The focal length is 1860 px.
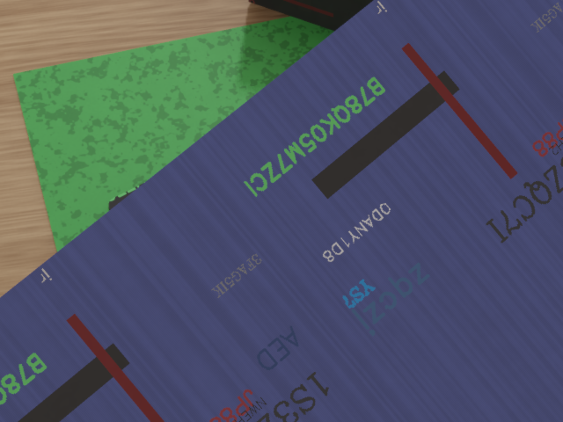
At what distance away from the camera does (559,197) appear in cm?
39.7

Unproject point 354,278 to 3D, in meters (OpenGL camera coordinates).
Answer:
(0.015, -0.014, -0.384)

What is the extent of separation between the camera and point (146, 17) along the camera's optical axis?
2.055 feet

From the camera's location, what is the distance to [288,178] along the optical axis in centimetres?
38.5

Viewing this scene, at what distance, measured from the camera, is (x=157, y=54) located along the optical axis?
618mm

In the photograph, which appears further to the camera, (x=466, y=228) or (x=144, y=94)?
(x=144, y=94)

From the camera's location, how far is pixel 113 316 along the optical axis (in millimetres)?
372

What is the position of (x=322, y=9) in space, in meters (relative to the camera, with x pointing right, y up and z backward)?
(0.014, 0.067, -0.616)

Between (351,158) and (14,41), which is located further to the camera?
(14,41)

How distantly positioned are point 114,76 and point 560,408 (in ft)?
0.870

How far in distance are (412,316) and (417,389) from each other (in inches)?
0.60

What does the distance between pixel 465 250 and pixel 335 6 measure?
23.5 centimetres

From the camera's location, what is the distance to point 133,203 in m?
0.377

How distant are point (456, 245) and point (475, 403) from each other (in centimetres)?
3.3

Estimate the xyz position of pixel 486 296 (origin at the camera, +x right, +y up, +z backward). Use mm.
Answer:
(43, -18, -389)

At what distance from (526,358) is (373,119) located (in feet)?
0.195

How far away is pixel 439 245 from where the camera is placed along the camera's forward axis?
1.278ft

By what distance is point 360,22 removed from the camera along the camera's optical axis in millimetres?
396

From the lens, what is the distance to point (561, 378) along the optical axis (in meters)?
0.389

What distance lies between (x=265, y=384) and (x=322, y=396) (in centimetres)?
1.2
